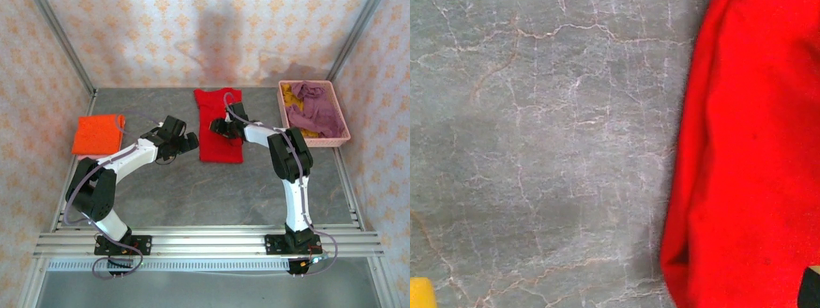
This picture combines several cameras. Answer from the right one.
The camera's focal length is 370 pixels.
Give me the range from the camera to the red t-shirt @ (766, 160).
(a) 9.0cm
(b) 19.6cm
b
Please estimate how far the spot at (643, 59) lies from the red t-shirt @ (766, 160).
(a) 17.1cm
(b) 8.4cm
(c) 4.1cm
b
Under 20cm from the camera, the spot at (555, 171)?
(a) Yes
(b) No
a
